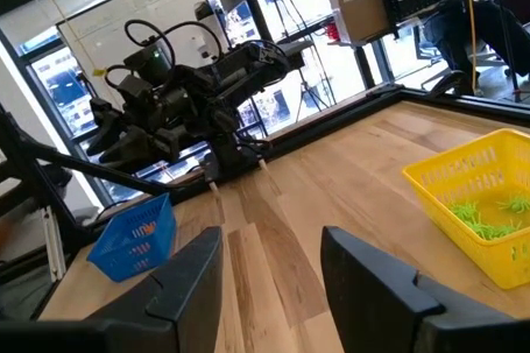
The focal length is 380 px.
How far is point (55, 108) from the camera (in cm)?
340.4
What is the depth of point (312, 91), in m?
3.360
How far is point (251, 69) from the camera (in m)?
0.810
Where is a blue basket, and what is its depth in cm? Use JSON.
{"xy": [132, 248], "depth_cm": 53.3}
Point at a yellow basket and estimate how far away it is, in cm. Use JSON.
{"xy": [509, 164], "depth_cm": 37.3}
